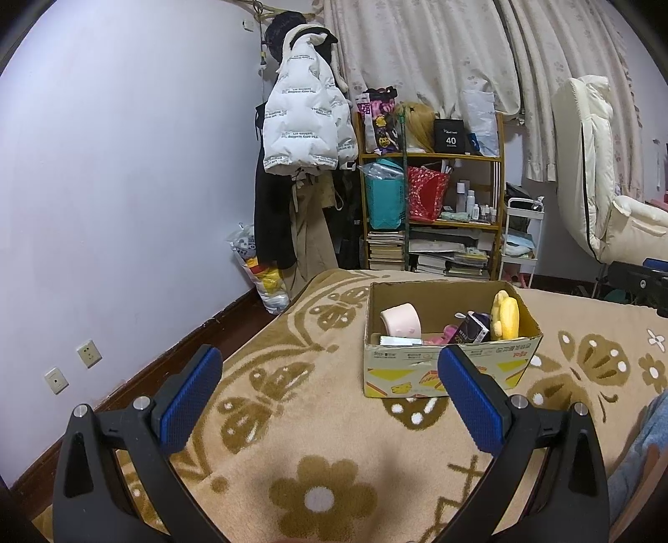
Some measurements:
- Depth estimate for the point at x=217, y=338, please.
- roughly 123.1 cm
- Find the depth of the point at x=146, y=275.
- roughly 88.1 cm
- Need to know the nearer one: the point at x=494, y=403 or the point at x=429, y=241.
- the point at x=494, y=403
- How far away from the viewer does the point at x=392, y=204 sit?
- roughly 115.0 cm
